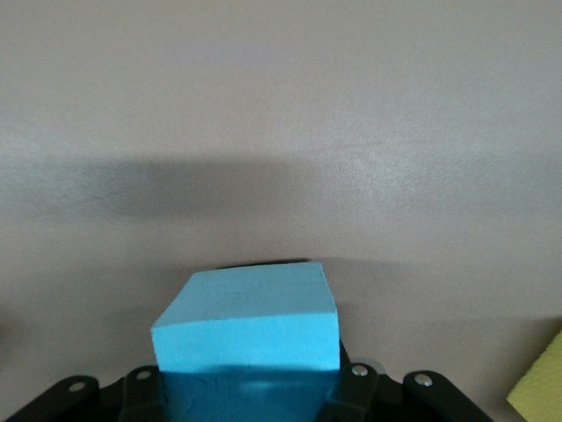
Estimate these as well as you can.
I want to know how far the light blue block at [249, 338] is from the camera. In m, please. Reply in plain English. Answer: The light blue block at [249, 338] sits 0.110m from the camera.
Between point [226, 382] and point [508, 404], what's closest to the camera? Reply in plain English. Answer: Of point [508, 404] and point [226, 382], the one nearer the lens is point [226, 382].
What is the depth separation between point [275, 345] and point [71, 248], the farther of the two, in m? Reply in plain English. Answer: Compared with point [275, 345], point [71, 248] is farther from the lens by 0.065m.
How much distance lies between the light blue block at [249, 338] and point [275, 345], point to point, in m? Reply in plain English. Answer: The light blue block at [249, 338] and point [275, 345] sit about 0.009m from each other.
Which has the lower depth value, point [198, 381] or point [323, 256]? Reply in plain English. Answer: In the depth comparison of point [198, 381] and point [323, 256], the closer one is point [198, 381].
